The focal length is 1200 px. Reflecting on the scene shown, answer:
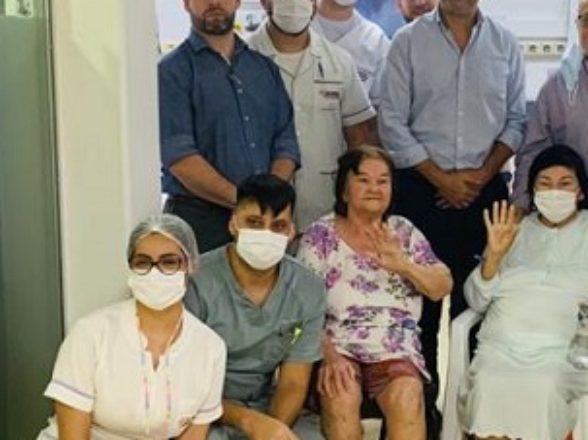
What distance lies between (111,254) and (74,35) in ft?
1.99

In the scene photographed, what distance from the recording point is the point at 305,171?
162 inches

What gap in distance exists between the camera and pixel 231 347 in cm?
340

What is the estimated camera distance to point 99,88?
3.37 meters

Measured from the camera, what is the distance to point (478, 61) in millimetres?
4016

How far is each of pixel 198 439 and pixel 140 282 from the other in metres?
0.44

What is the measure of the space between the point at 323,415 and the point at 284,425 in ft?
0.75

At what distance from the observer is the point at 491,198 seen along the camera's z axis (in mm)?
4127

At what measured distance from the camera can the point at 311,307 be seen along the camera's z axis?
343cm

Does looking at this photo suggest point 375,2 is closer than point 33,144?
No

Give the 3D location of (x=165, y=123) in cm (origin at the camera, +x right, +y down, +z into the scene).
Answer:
(-39, -30, 385)

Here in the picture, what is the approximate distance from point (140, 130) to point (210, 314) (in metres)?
0.55

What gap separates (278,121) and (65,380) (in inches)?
48.5

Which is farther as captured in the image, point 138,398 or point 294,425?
point 294,425

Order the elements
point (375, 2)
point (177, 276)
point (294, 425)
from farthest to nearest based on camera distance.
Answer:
point (375, 2) > point (294, 425) > point (177, 276)

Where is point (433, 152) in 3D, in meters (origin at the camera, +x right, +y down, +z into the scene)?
(0.47, -0.23, 4.06)

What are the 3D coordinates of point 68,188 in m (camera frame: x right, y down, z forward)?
(-0.61, -0.09, 3.42)

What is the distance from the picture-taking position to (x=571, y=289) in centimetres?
362

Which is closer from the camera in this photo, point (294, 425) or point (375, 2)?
point (294, 425)

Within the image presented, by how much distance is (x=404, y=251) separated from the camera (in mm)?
3652

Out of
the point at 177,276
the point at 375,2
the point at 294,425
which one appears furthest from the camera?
the point at 375,2

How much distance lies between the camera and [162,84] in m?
3.86

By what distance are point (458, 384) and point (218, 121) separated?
1.11 m
